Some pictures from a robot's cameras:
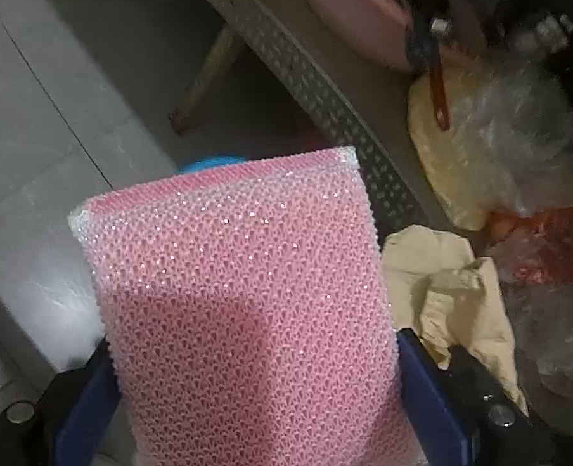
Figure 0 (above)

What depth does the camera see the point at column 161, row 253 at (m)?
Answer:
0.089 m
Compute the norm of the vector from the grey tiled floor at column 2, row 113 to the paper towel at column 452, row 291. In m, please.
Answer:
0.684 m
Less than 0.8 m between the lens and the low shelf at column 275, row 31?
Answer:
yes
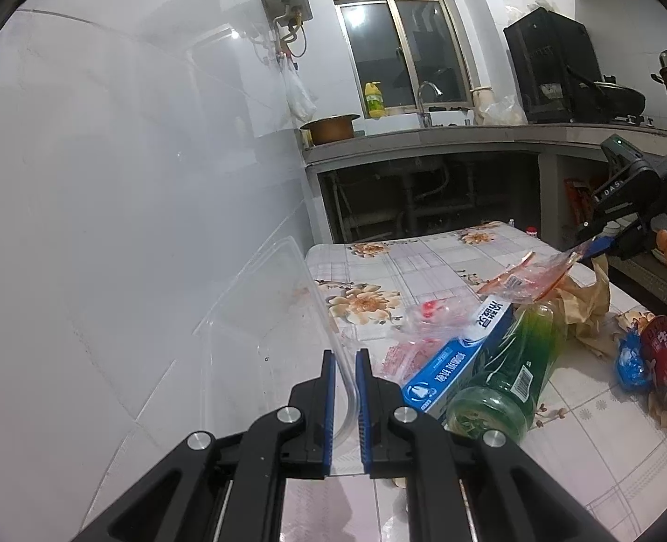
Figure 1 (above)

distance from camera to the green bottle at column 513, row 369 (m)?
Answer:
0.181 m
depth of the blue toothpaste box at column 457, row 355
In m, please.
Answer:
0.240 m
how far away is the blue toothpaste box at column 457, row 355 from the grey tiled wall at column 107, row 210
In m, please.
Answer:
0.315 m
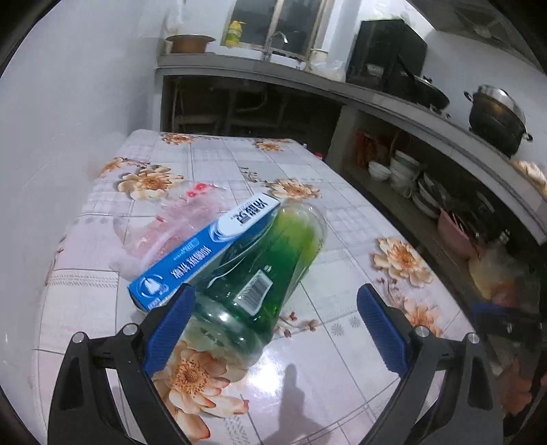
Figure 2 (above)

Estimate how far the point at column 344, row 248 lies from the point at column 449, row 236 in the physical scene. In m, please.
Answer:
0.636 m
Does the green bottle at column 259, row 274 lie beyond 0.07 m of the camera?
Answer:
yes
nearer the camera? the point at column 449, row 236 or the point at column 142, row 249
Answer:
the point at column 142, row 249
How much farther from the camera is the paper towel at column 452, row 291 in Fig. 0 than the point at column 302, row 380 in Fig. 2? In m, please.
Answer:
0.055 m
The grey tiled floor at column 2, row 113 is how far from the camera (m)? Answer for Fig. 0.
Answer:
0.506 m
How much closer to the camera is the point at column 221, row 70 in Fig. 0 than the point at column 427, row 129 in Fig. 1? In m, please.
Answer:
0.502 m
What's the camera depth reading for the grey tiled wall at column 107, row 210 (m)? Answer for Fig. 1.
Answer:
0.153 m
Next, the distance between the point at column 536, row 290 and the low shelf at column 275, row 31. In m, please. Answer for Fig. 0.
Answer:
0.381 m
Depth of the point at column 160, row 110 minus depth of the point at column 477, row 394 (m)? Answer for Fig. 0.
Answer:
0.581 m
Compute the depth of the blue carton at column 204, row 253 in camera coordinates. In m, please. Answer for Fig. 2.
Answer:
0.173 m
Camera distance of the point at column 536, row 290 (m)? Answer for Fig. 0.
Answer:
0.341 m
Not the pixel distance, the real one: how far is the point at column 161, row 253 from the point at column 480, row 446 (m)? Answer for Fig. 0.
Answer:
0.084 m
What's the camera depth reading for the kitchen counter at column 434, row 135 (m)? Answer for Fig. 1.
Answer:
1.009 m
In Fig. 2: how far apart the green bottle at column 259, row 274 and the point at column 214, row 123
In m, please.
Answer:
1.415 m
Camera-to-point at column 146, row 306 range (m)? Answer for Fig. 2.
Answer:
0.121 m
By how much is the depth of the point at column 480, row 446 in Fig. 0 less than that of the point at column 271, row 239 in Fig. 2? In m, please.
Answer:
0.115 m
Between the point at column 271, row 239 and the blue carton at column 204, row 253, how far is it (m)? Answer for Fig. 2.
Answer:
0.058 m
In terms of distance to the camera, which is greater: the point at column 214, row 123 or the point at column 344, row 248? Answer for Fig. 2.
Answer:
the point at column 214, row 123
